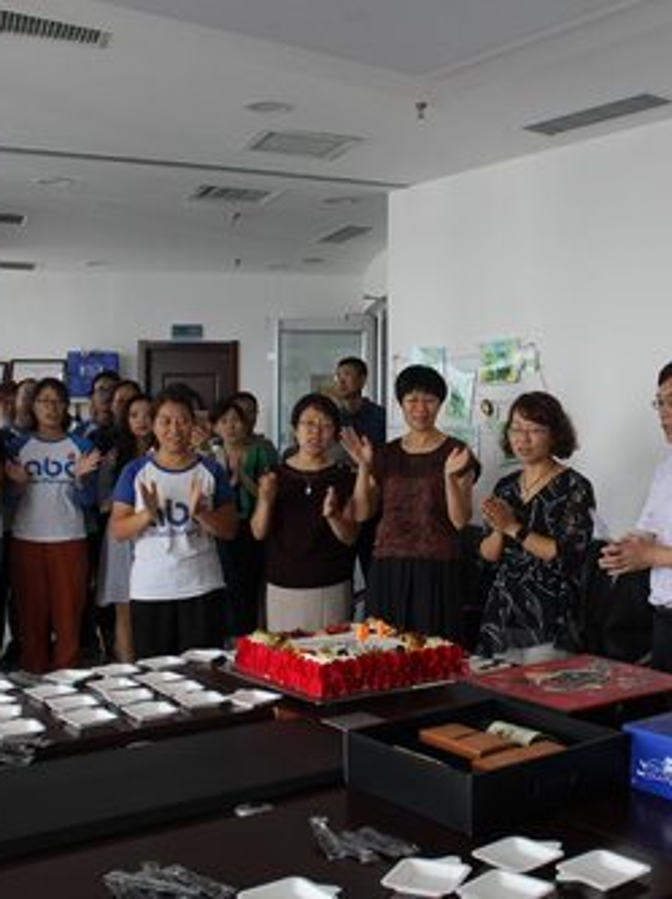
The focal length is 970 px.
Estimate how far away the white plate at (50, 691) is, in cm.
225.3
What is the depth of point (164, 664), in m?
2.599
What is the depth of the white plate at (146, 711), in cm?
210.2
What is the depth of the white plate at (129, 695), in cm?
221.1
